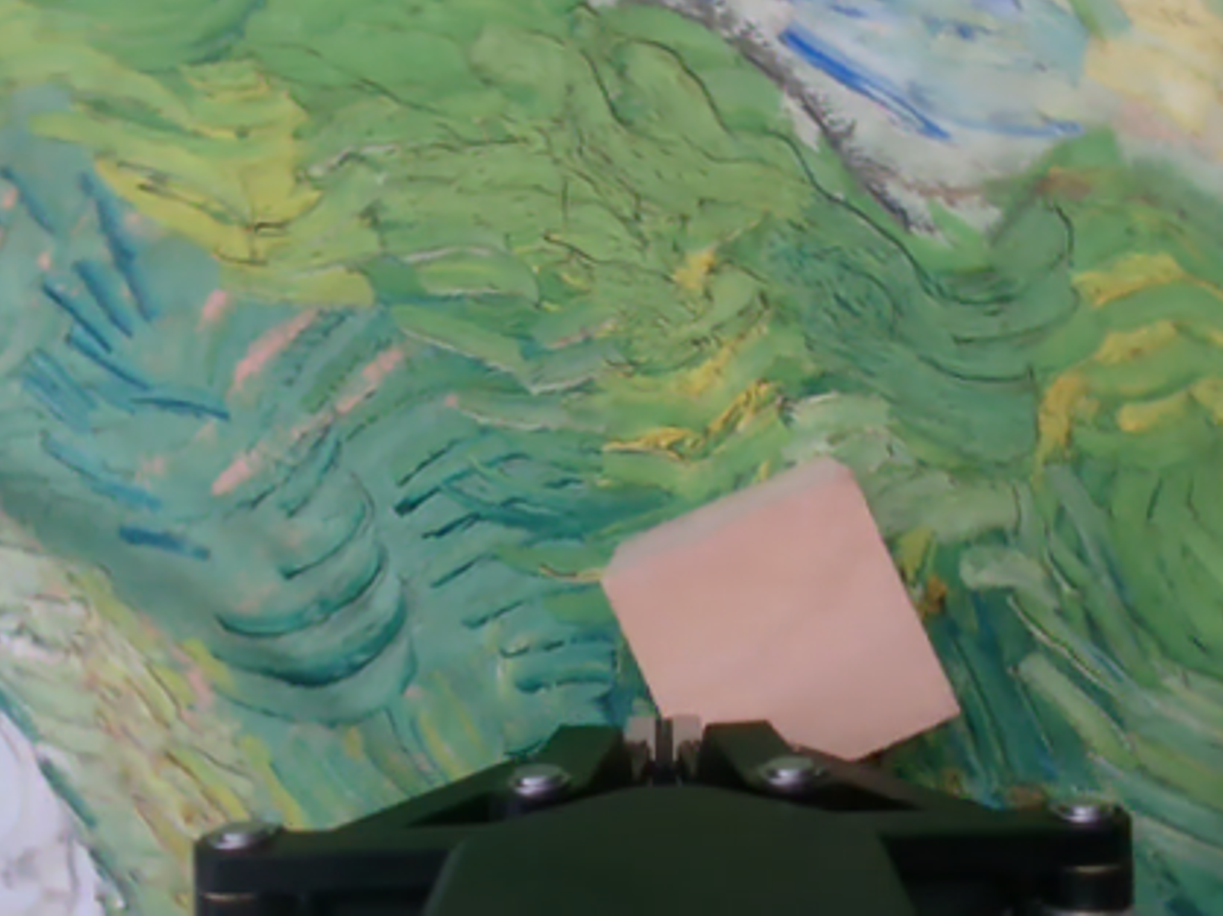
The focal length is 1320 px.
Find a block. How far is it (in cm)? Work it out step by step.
Pixel: (768, 613)
Edges: (653, 691), (898, 580)
Span in the image = sqrt((898 - 653)^2 + (691 - 580)^2) = 269 px
True span ≈ 5.9 cm
Depth = focal length * true span / span in the image = 1320 * 5.9 / 269 = 29.0 cm
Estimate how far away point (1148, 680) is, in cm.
34.7
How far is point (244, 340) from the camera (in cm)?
34.7
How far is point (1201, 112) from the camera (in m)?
0.347
